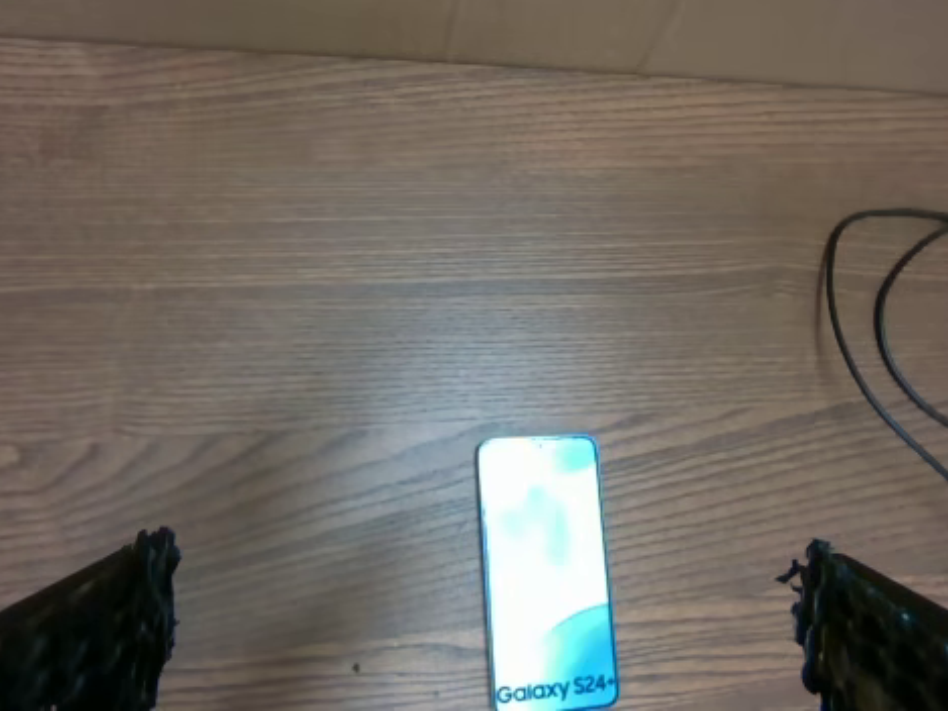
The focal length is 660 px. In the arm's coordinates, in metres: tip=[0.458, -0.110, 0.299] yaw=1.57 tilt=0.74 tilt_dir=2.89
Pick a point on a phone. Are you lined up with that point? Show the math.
Phone: pixel (494, 574)
Spot straight below the gripper: (375, 534)
Gap right in the picture ~ 0.068 m
Gap up in the picture ~ -0.023 m
Picture right, in the arm's axes = (cos(yaw), sin(yaw)) = (cos(1.57), sin(1.57)) = (0.001, 1.000)
Picture up, in the arm's axes = (-sin(yaw), cos(yaw)) = (-1.000, 0.001)
Move = gap right * picture right + gap up * picture up = 0.068 * (0.001, 1.000) + (-0.023) * (-1.000, 0.001) = (0.023, 0.068) m
New position = tip + move = (0.458, -0.110) + (0.023, 0.068) = (0.481, -0.042) m
Distance to move = sqrt(0.023**2 + 0.068**2) = 0.072 m
Lined up (within 0.02 m)? 0.072 >= 0.02, so no
